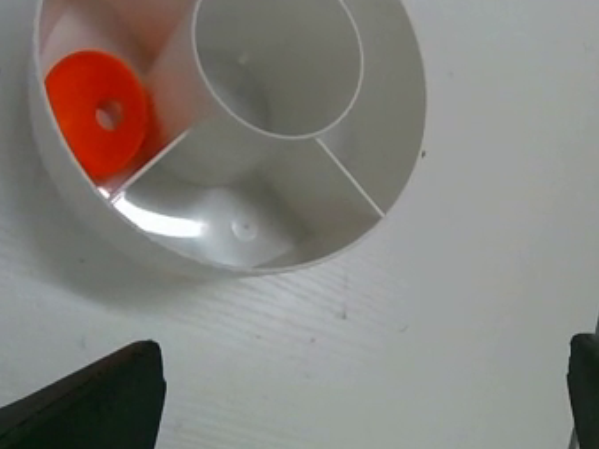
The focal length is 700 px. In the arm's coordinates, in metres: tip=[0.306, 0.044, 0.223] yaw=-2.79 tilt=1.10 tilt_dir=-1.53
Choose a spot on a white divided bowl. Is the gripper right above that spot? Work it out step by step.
White divided bowl: at (266, 34)
Spot straight below the gripper: (160, 360)
Offset right in the picture ≈ 0.017 m
Offset up in the picture ≈ 0.124 m
Picture right, in the arm's axes = (cos(yaw), sin(yaw)) = (cos(-2.79), sin(-2.79)) = (-0.939, -0.344)
Picture up, in the arm's axes = (-sin(yaw), cos(yaw)) = (0.344, -0.939)
Move = offset right · picture right + offset up · picture up = 0.017 · (-0.939, -0.344) + 0.124 · (0.344, -0.939) = (0.027, -0.122) m
Goal = tip + move = (0.306, 0.044) + (0.027, -0.122) = (0.333, -0.078) m
Distance to move = √(0.027² + (-0.122)²) = 0.125 m
Lined up (within 0.02 m)? 0.125 ≥ 0.02, so no
